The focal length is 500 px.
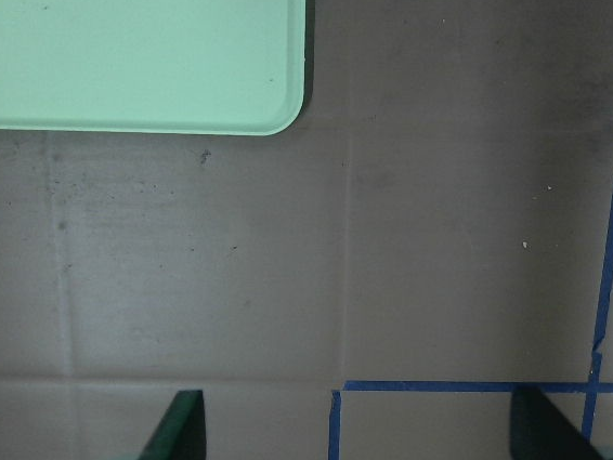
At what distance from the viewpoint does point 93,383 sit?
46.7 centimetres

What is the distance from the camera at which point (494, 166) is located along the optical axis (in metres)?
0.419

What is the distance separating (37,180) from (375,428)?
1.218 ft

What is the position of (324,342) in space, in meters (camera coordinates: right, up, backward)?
(0.016, -0.101, -0.454)

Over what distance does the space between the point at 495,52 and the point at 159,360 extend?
39.2 centimetres

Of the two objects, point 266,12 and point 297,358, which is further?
point 297,358

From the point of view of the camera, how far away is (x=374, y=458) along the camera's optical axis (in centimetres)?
47.6

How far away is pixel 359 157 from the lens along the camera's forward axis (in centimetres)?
42.0

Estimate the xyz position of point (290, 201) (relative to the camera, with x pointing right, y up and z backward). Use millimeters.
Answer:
(-13, 24, -429)

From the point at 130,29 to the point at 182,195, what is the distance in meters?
0.138

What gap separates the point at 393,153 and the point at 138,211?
0.223 metres

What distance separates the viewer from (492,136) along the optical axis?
0.415 m

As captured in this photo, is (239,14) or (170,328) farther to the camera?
(170,328)

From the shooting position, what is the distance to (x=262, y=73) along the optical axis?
1.336ft

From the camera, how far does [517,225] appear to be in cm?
42.9

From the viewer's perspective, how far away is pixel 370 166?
1.383 feet

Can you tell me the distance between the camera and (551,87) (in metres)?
0.406

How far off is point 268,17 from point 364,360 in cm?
30.5

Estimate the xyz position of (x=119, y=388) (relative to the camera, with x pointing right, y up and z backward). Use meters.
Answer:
(-0.171, -0.144, -0.467)

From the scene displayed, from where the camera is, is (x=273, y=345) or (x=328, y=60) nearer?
(x=328, y=60)

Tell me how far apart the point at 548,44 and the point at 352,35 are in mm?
159
